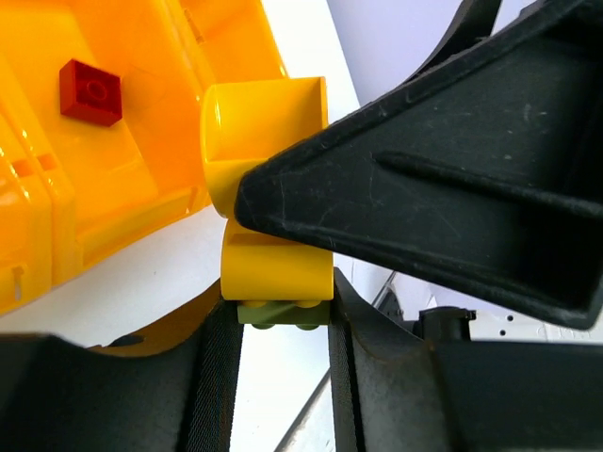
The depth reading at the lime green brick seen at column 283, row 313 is 119 millimetres.
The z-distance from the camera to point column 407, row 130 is 78 millimetres.
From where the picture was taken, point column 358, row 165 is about 80 millimetres away.
